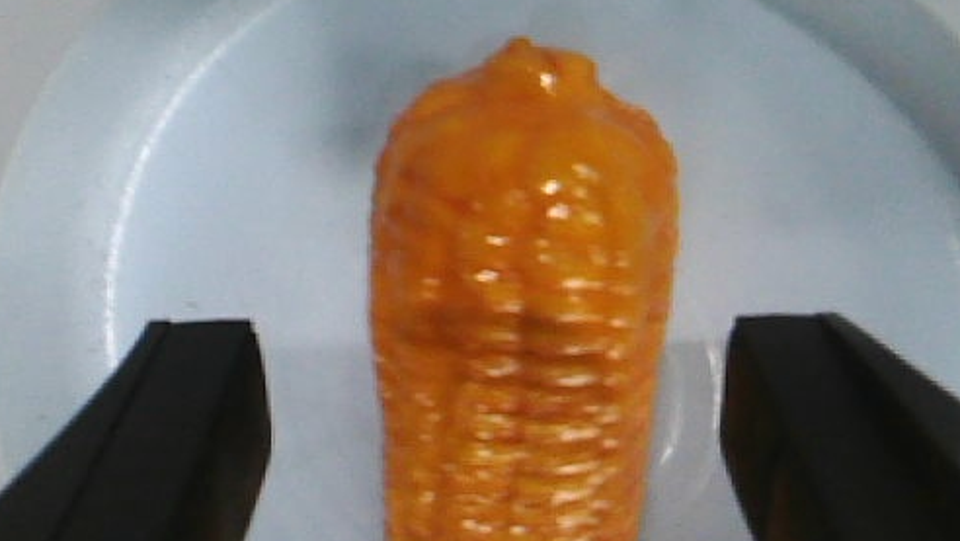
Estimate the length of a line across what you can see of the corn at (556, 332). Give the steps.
Physical span ≈ 4.0 cm
Endpoints: (371, 332), (664, 332)
Span in pixels = 664 - 371 = 293 px
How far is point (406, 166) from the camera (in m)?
0.126
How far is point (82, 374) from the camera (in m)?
0.181
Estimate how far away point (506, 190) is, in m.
0.117
